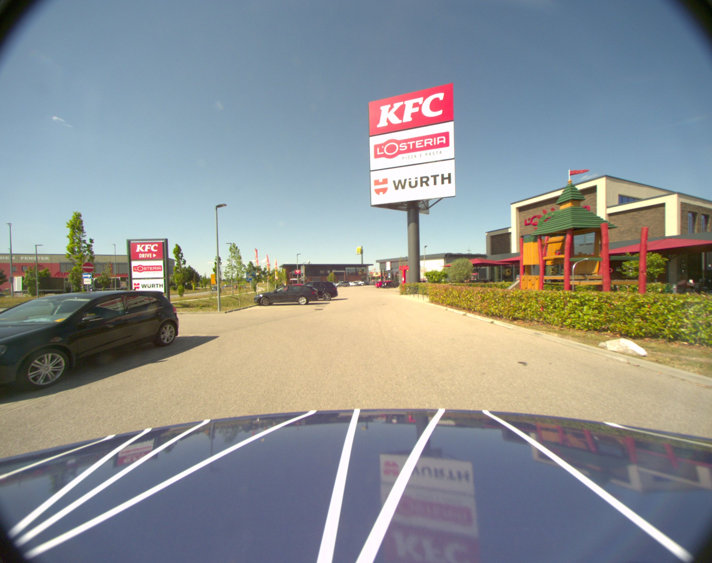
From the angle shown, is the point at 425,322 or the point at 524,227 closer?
the point at 425,322

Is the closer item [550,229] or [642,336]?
[642,336]

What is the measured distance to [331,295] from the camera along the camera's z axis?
2224 centimetres

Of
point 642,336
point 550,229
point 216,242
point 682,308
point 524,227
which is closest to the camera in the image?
point 682,308

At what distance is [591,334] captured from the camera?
623cm

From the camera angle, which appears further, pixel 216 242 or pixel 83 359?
pixel 216 242

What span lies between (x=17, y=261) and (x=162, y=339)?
114 meters

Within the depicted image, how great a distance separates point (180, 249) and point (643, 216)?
4310 cm

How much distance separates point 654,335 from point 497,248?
2709 centimetres

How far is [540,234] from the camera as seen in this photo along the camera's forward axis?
10147mm

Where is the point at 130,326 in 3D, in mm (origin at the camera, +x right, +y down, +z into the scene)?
(-4981, 917, 5480)

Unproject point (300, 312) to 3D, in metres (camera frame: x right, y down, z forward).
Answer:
(-3.18, 1.60, 13.99)

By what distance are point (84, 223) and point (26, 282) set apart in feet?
114

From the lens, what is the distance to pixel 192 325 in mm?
10310

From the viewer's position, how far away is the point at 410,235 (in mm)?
25723

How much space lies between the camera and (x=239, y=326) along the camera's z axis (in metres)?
9.99

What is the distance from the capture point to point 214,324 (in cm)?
1048

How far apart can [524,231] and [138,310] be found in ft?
104

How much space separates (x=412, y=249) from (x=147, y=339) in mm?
22937

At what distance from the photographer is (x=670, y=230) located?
17305 millimetres

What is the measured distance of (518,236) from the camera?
27135 millimetres

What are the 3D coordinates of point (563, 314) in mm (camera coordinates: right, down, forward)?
(5523, 814, 6703)

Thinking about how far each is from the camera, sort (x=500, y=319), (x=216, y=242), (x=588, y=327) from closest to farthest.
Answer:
(x=588, y=327), (x=500, y=319), (x=216, y=242)
